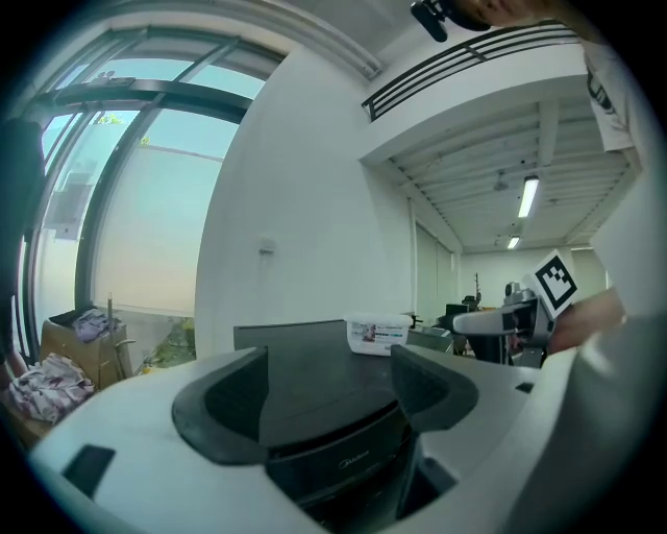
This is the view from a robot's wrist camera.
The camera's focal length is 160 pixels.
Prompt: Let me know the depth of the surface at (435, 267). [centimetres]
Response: ~298.7 centimetres

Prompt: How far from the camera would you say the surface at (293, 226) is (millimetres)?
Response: ~1015 millimetres

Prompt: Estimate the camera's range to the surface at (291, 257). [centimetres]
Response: ~100.3 centimetres

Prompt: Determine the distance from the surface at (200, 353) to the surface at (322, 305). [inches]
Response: ~32.6 inches

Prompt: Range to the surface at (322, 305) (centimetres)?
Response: ~113.2 centimetres

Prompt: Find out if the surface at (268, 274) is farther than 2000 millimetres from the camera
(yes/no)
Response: no

